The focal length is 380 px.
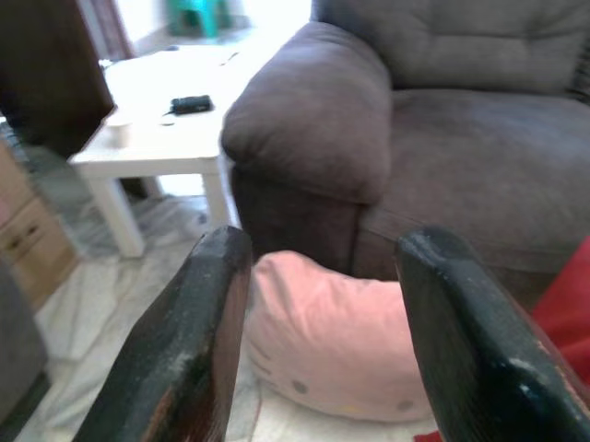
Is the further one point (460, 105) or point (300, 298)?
point (460, 105)

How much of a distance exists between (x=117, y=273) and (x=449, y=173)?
835 millimetres

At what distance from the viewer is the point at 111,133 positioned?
0.829 meters

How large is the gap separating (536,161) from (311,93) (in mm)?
381

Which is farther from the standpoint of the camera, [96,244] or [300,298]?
[96,244]

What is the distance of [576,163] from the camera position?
59.8 cm

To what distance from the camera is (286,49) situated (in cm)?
74.5

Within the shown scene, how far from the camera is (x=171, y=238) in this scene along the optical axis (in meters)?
1.070

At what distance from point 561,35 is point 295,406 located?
0.960 meters

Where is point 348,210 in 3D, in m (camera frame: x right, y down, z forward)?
(0.074, -0.011, 0.560)

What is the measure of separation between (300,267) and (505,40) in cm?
69.0

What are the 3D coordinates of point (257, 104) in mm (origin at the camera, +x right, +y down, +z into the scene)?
(-58, -159, 528)

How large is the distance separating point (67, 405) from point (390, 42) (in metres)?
1.021

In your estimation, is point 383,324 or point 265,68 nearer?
point 383,324

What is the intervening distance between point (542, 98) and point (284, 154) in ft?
2.129

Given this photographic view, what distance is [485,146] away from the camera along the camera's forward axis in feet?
2.096

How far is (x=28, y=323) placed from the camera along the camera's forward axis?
26.74 inches

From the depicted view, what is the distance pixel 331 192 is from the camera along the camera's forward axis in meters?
0.526

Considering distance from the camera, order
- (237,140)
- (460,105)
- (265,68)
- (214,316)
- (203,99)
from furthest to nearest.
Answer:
(203,99)
(460,105)
(265,68)
(237,140)
(214,316)

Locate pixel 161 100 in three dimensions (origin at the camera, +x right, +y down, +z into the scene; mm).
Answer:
(-366, -312, 998)

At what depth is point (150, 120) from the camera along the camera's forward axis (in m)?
0.913

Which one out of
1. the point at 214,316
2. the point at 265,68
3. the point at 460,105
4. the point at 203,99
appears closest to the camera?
the point at 214,316

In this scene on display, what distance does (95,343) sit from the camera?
828 millimetres
